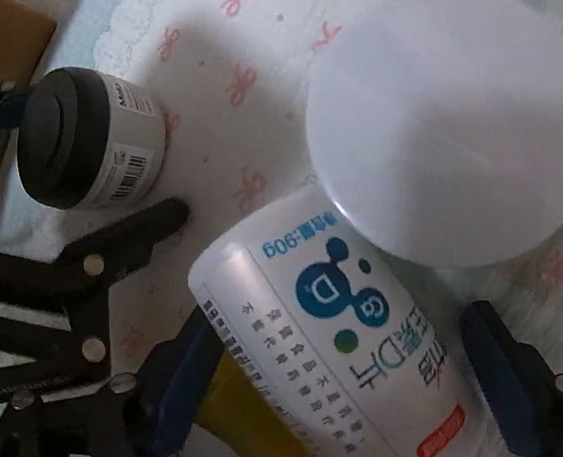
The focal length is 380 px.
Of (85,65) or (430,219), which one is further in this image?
(85,65)

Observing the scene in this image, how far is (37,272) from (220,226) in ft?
0.204

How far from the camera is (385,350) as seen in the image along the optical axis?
0.251 feet

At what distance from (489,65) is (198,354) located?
92mm

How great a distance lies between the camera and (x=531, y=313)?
8.8cm

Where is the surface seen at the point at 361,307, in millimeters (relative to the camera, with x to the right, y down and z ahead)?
(17, 17, 79)

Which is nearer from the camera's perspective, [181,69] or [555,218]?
[555,218]

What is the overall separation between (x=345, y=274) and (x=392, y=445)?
40 millimetres

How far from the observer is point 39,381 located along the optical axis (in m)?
0.084

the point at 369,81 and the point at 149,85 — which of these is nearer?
the point at 369,81

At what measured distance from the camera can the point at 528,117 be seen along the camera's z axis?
5.9 cm

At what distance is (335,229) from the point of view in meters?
0.084

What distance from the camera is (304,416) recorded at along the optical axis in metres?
0.077

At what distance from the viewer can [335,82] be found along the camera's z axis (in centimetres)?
7.4

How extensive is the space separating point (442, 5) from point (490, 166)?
0.036m

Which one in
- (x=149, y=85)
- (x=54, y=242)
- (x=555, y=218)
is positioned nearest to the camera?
(x=555, y=218)

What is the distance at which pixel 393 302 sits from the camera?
0.270 ft

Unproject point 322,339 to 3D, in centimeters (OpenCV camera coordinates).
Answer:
(0.8, 2.3, 7.6)

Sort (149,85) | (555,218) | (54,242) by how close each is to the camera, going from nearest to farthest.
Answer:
(555,218) → (149,85) → (54,242)

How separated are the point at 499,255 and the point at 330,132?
0.041 m

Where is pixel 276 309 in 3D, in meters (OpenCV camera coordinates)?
(-0.001, 0.017, 0.078)

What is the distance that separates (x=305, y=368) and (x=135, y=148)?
0.091 m

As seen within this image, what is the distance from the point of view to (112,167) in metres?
0.117
